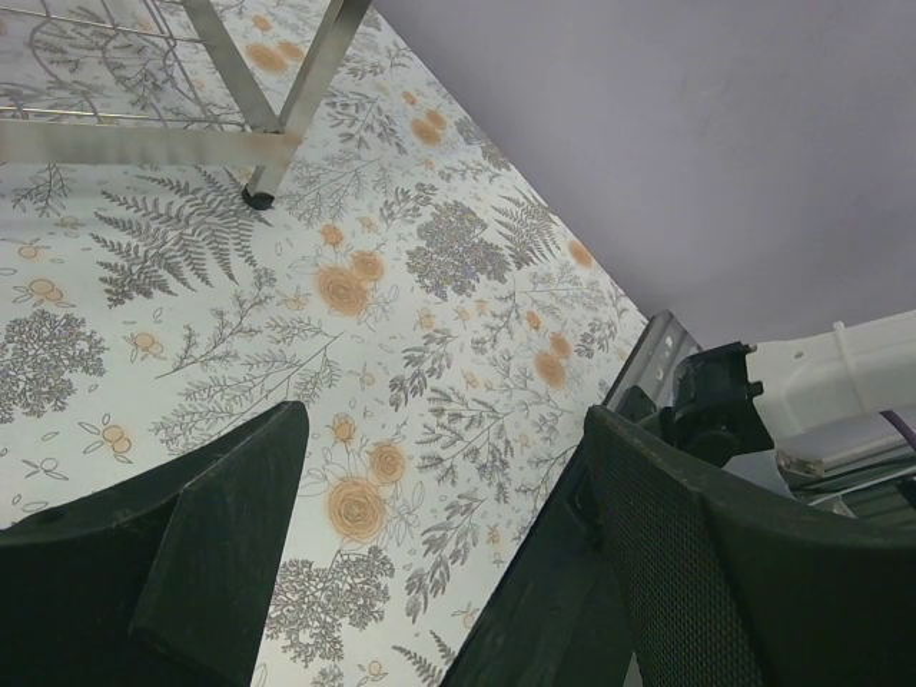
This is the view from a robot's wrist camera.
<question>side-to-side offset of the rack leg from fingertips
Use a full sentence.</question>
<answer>The sideways correction needed to align the end effector with the rack leg is 14cm to the left.</answer>
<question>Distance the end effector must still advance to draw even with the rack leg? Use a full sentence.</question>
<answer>Depth-wise, along the approach, the rack leg lies in front of the fingers by 28cm.</answer>
